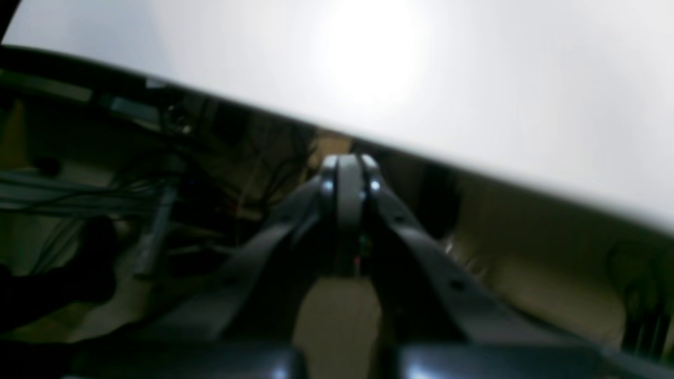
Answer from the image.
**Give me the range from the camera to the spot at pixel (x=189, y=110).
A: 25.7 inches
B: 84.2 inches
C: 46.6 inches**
A

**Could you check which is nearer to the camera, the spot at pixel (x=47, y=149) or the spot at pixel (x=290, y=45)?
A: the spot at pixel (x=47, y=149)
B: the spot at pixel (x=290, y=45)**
B

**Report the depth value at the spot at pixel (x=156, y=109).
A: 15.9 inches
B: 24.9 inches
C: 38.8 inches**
B

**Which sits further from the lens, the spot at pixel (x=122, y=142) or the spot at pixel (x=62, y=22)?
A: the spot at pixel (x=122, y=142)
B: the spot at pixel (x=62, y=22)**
A

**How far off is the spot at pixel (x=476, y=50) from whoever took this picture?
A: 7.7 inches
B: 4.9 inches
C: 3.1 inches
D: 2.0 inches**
A

